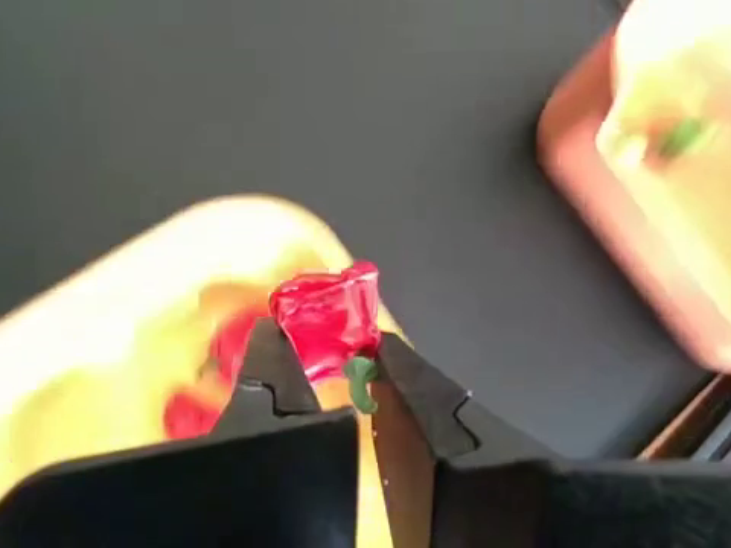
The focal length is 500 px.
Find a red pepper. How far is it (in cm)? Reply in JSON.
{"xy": [323, 305], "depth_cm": 10.6}
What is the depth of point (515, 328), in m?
0.260
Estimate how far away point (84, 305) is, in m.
0.169
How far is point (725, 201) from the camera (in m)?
0.295
